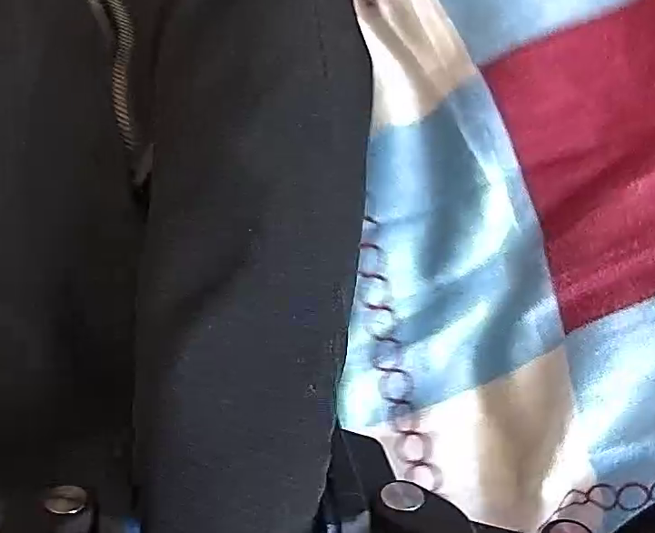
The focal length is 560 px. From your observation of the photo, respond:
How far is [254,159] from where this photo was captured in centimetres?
10.1

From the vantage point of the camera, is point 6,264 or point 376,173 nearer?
point 376,173

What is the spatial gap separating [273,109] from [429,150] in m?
0.047

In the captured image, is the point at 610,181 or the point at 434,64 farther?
the point at 434,64

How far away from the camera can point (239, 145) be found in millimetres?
102

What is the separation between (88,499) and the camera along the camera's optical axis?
7.7cm

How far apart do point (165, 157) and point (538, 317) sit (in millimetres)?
86

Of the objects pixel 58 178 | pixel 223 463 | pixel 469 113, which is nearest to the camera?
pixel 223 463

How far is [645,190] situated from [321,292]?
73mm

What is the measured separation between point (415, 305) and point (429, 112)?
4.7cm

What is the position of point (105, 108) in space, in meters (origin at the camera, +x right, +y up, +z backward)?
(-0.071, 0.052, -0.169)

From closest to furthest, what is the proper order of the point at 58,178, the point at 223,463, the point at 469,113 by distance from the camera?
the point at 223,463 → the point at 469,113 → the point at 58,178

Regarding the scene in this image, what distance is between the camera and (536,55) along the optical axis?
0.122 m

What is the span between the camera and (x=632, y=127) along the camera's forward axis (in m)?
0.109

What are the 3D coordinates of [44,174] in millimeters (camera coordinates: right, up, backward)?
(-100, 33, -179)

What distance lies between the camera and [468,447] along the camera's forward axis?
0.123 meters

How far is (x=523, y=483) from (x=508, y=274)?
0.047 metres

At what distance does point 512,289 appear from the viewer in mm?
121

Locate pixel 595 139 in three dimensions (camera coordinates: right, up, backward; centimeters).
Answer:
(6.1, 2.7, -11.3)

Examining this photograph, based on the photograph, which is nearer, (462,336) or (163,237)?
(163,237)

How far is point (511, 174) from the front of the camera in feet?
0.405

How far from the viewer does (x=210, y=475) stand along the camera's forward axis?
8.5 centimetres

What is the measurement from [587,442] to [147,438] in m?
0.091
